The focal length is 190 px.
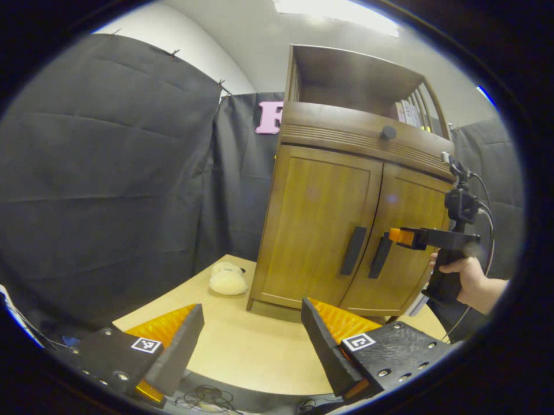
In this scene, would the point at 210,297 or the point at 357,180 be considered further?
the point at 210,297

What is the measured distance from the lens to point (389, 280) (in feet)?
1.41

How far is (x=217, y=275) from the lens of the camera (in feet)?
2.00

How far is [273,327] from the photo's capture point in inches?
18.65

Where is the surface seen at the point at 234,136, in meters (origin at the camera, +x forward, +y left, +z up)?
(1.265, 0.304, 0.606)

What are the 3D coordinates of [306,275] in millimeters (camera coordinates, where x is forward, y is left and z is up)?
(462, -84, -206)

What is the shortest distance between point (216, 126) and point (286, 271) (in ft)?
4.22

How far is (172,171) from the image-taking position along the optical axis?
952mm

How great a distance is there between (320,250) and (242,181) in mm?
959

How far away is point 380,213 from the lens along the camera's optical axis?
1.338 feet

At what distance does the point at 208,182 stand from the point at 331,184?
1.06 m

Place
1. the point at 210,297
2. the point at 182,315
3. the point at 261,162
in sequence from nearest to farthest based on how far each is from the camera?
the point at 182,315 < the point at 210,297 < the point at 261,162

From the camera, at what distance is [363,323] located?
9.0 centimetres

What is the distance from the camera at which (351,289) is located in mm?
447

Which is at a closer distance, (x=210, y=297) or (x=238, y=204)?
(x=210, y=297)

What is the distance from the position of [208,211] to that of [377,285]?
1.19 meters

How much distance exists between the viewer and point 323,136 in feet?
1.36

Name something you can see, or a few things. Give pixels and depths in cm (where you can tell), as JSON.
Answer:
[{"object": "wooden shoe cabinet", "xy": [338, 124], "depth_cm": 40.6}, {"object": "round drawer knob", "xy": [388, 132], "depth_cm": 35.6}, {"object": "cream fluffy slipper", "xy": [228, 280], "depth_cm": 59.8}, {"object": "table", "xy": [246, 351]}]
